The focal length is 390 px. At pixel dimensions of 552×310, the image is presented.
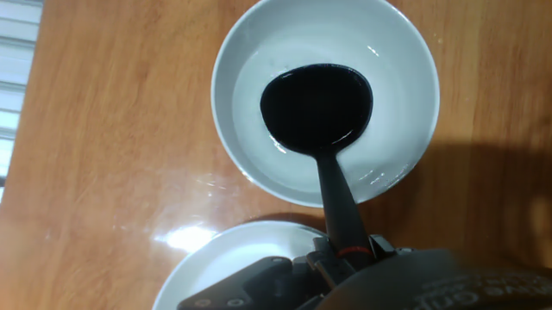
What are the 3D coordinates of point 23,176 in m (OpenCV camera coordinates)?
(-0.243, 0.019, 0.369)

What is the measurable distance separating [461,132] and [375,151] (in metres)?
0.098

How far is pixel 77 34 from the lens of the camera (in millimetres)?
388

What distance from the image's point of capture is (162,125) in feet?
1.248

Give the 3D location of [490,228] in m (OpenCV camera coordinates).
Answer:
(0.203, 0.070, 0.381)

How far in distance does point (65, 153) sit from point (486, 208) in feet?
1.343

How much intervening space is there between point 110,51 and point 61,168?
0.404 feet

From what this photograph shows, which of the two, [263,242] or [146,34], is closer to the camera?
[263,242]

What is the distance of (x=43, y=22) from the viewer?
388 millimetres

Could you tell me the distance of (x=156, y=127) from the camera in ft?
1.246

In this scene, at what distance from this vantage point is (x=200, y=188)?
0.375m

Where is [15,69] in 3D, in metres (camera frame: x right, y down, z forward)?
(-0.260, -0.085, 0.382)

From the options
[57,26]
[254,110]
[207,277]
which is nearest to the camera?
[207,277]

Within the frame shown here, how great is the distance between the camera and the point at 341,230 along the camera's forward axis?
174 mm

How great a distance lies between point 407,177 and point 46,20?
390mm

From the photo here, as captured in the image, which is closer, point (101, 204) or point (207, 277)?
point (207, 277)

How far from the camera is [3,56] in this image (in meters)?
0.383

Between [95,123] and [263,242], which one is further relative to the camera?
[95,123]

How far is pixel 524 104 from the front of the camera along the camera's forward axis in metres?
0.397

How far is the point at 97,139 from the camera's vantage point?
37.6cm

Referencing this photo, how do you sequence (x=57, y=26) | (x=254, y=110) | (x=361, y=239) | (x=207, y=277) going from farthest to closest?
(x=57, y=26) → (x=254, y=110) → (x=207, y=277) → (x=361, y=239)

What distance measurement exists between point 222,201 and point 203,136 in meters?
0.066

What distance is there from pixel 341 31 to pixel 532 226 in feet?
0.870
